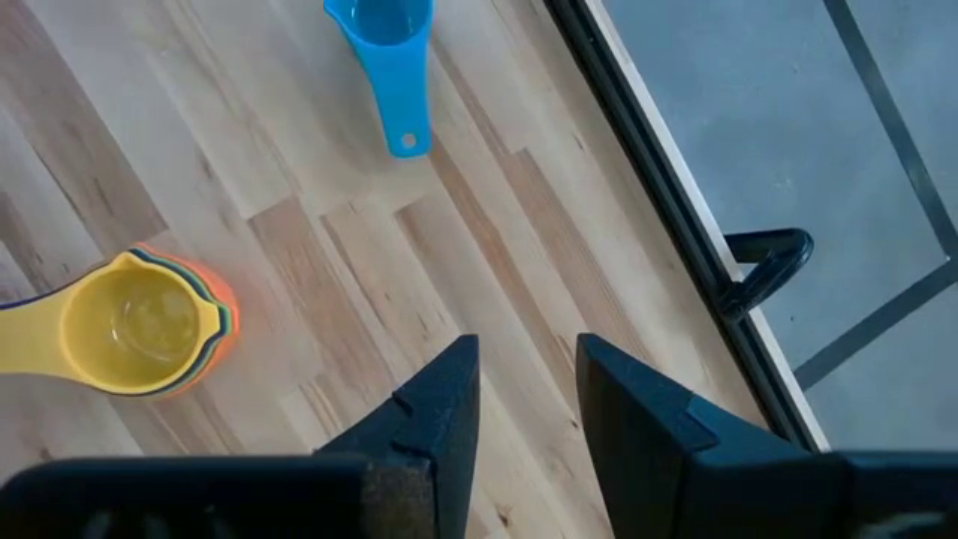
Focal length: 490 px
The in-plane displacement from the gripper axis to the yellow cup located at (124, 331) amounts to 231 mm to the left and 81 mm down.
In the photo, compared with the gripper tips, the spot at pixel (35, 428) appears lower.
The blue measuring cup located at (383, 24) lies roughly 315 mm from the fingertips.
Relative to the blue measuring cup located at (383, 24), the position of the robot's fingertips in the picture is lower.
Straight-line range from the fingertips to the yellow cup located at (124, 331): 294 mm.
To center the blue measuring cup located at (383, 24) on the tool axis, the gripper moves 85 mm to the left and 99 mm up.
